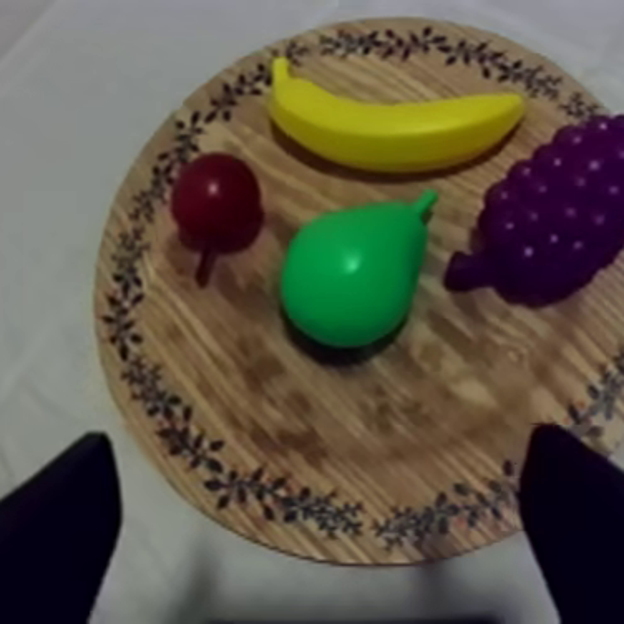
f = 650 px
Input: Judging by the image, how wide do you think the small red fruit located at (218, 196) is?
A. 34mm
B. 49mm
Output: B
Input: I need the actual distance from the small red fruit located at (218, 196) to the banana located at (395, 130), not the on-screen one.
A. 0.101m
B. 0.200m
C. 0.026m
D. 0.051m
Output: A
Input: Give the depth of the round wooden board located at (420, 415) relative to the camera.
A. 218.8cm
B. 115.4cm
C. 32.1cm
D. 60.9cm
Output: C
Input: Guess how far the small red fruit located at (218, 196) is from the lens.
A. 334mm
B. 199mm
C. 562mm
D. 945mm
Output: A
